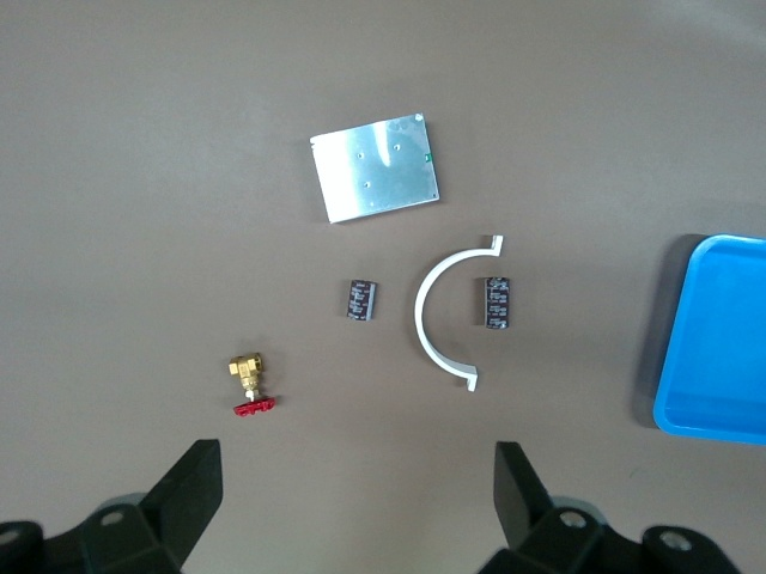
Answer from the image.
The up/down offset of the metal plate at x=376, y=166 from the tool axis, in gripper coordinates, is 17cm up.
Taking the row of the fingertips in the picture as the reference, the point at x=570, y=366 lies above it.
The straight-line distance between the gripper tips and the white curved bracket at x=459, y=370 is 44cm.
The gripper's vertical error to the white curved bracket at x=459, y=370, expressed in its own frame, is 7cm down.
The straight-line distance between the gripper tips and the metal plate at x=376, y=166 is 42cm.
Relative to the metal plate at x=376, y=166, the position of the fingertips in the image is lower.
